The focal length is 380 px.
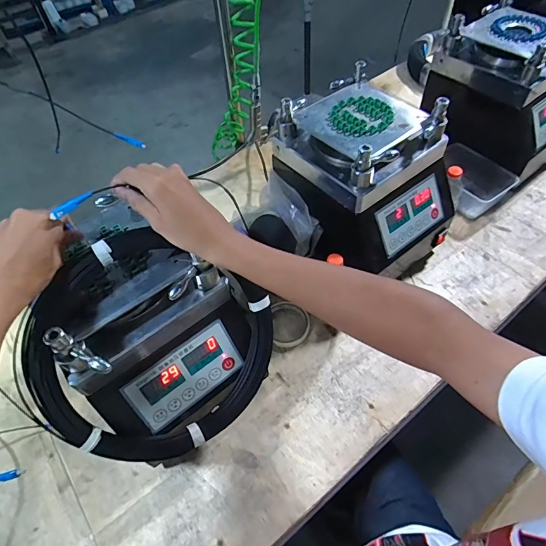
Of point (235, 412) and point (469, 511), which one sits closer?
point (235, 412)

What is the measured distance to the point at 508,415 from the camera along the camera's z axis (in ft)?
0.936

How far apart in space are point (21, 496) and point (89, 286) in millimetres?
376

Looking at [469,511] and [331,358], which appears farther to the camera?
[469,511]

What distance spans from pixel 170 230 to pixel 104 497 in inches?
16.91

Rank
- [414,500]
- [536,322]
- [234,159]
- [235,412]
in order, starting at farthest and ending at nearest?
[536,322]
[234,159]
[414,500]
[235,412]

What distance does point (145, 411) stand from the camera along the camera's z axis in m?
0.494

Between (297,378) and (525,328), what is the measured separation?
4.504ft

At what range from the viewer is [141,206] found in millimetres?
429

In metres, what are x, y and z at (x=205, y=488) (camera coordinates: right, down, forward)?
(-0.100, 0.318, 0.563)

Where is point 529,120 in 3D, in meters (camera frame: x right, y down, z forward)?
(0.508, -0.303, 0.753)

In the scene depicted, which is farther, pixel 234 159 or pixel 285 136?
pixel 234 159

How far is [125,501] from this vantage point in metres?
0.562

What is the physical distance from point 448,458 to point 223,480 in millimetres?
829

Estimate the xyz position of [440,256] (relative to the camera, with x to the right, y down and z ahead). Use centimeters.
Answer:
(34.7, -3.3, 79.0)

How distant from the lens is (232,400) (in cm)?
53.3

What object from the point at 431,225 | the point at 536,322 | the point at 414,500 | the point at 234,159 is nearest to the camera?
the point at 414,500

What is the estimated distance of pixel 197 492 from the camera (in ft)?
1.839

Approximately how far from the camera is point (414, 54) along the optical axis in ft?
3.829

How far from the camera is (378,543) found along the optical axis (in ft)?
1.685

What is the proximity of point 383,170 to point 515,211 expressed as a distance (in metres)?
0.438

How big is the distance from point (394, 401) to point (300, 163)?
1.393 feet

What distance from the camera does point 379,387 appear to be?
2.091 ft
